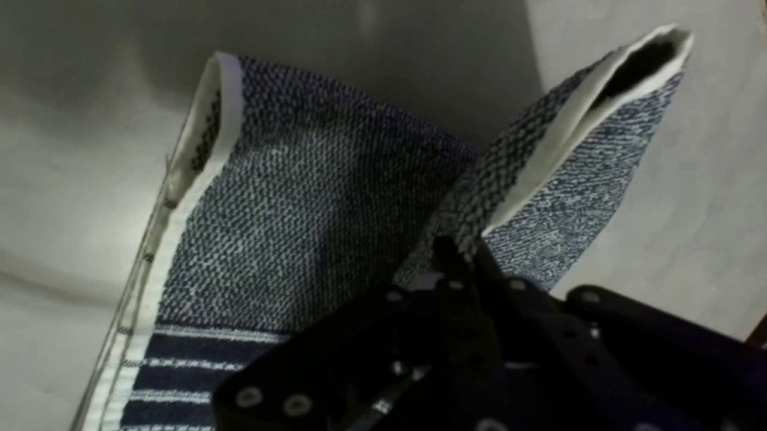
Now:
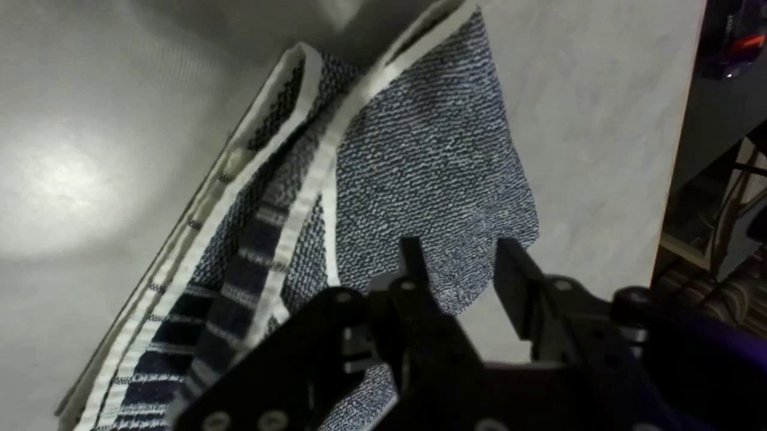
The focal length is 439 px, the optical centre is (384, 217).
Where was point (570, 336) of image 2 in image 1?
on the gripper
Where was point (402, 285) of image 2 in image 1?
on the gripper
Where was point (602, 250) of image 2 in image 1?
[685, 123]
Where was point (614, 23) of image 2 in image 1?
out of view
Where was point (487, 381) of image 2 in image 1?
on the gripper
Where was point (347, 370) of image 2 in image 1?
on the gripper
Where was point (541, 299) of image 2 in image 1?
on the gripper
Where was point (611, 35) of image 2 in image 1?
out of view
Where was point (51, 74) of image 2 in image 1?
out of view
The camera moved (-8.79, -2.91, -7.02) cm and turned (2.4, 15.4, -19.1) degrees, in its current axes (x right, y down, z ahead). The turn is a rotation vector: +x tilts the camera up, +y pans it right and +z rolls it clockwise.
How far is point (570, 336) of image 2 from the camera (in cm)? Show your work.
In image 1: it moves with the camera, so can't triangulate
Estimated depth ≈ 9.7 cm
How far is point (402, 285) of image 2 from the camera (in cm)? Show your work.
In image 1: it moves with the camera, so can't triangulate
Estimated depth ≈ 12.7 cm
